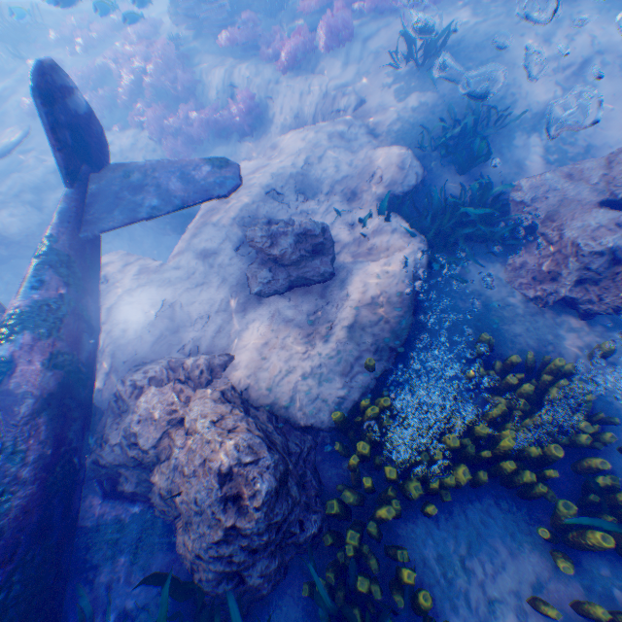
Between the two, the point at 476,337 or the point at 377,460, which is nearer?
the point at 377,460

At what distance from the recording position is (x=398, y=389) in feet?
15.4

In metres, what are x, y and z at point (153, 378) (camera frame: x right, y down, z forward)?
(-2.06, 0.88, 4.07)

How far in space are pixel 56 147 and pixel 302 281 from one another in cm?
416

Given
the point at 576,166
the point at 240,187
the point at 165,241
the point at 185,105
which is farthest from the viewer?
the point at 165,241

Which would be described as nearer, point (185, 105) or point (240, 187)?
point (240, 187)

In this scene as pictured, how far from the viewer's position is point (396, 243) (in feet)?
19.2

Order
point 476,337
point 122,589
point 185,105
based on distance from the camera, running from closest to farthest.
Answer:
point 122,589 → point 476,337 → point 185,105

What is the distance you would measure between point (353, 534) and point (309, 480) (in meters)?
0.75

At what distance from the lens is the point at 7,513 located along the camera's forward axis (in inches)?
117

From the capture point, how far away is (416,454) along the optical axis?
4133 millimetres

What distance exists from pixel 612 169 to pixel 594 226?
3.72ft

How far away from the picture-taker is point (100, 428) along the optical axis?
14.2 feet

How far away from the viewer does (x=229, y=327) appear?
5141 mm

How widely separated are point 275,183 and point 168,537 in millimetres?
6591

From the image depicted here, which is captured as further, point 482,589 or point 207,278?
point 207,278

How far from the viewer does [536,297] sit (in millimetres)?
5273

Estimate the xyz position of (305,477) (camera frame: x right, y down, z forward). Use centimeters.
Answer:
(-7, 207, 386)

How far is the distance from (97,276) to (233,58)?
11.4 metres

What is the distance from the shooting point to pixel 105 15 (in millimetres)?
9289

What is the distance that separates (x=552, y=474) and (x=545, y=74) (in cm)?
895

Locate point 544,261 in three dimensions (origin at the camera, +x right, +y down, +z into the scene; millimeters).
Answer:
(3984, -837, 5301)

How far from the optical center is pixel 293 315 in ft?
16.3
